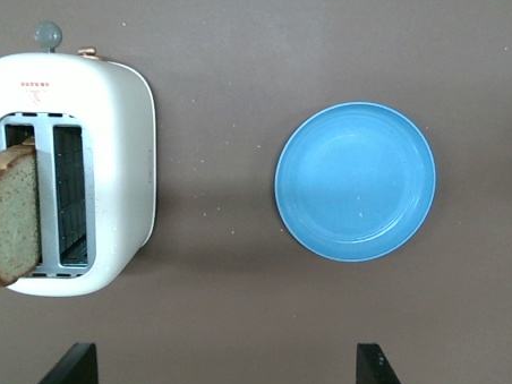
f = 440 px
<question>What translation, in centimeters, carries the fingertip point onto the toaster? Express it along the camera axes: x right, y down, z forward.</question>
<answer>[-13.7, -13.1, 21.3]</answer>
